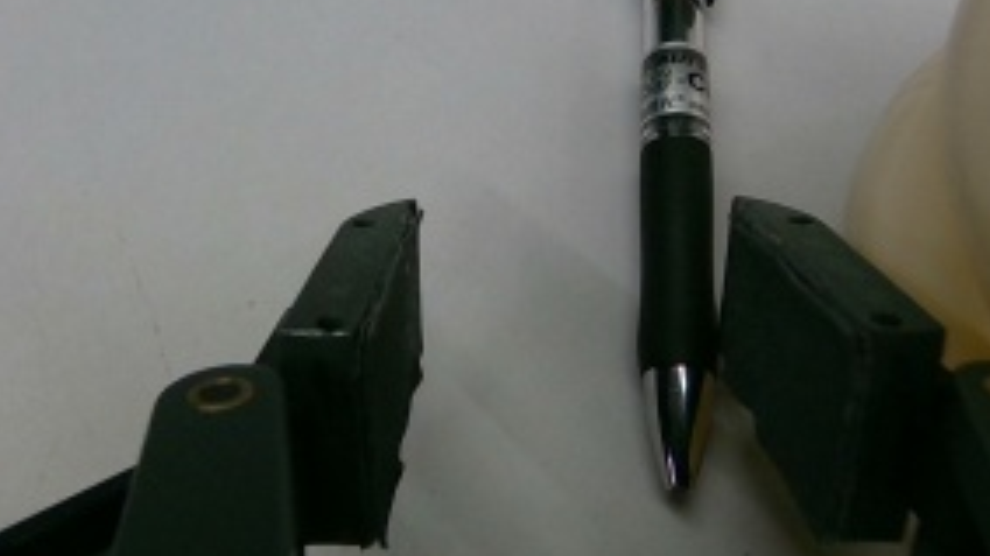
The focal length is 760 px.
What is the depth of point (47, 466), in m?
0.11
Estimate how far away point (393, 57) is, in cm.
14.9
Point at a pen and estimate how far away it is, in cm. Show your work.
Pixel: (676, 298)
Opposite edges: (646, 141), (709, 141)
Apparent span = 709 − 646 = 63 px
True span ≈ 1.0 cm
Distance = focal length × true span / apparent span = 760 × 1.0 / 63 = 12.1 cm
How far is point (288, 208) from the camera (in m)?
0.13
